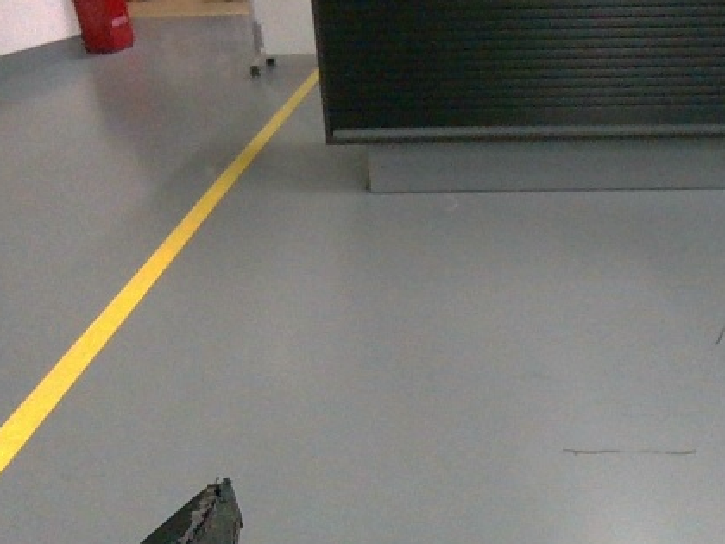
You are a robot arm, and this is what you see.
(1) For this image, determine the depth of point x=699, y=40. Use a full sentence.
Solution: The range from the camera to point x=699, y=40 is 158.6 cm.
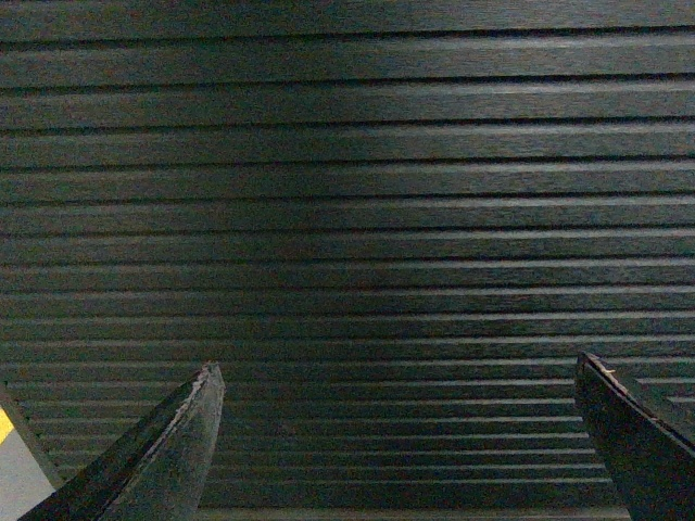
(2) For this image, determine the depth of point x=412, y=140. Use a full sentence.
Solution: The range from the camera to point x=412, y=140 is 24.6 cm.
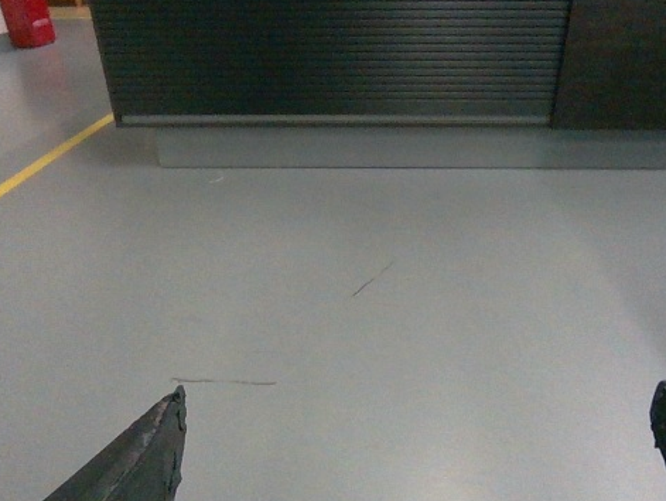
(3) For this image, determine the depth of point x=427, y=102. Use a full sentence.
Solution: The range from the camera to point x=427, y=102 is 171.8 cm.
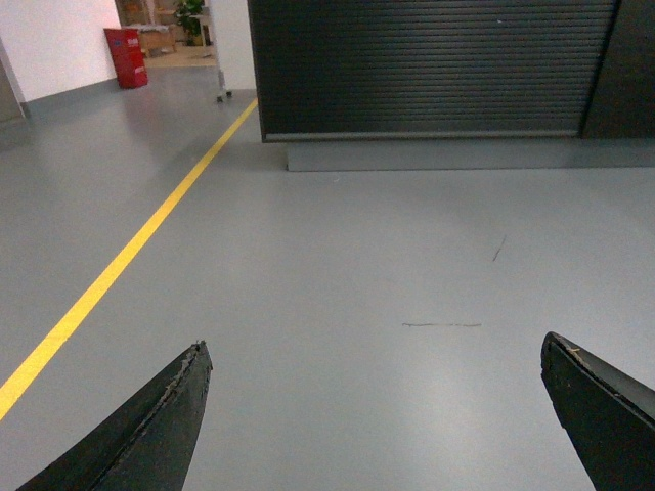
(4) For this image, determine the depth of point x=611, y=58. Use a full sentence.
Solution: The range from the camera to point x=611, y=58 is 157.3 cm.
